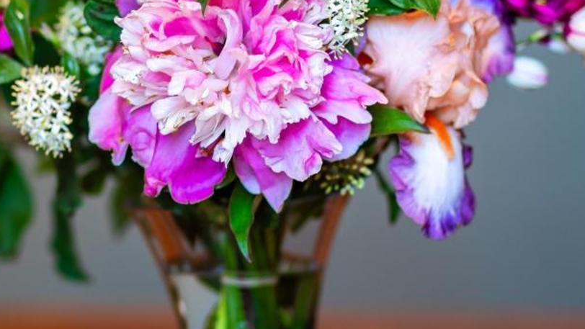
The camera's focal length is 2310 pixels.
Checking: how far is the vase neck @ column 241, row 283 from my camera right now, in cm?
114.8cm, roughly.
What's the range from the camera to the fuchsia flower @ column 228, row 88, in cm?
About 100.9cm from the camera.
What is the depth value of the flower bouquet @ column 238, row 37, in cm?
Somewhere near 101.4cm.
